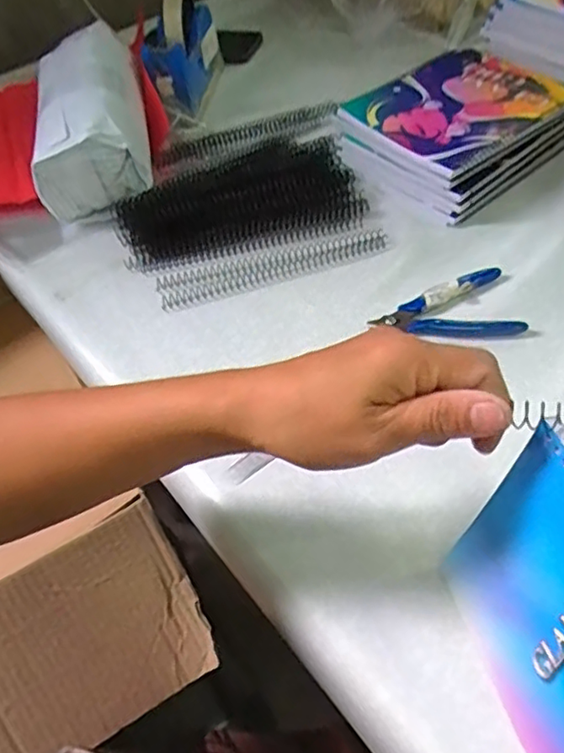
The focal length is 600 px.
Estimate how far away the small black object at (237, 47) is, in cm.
81.1
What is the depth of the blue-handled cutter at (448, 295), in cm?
48.7
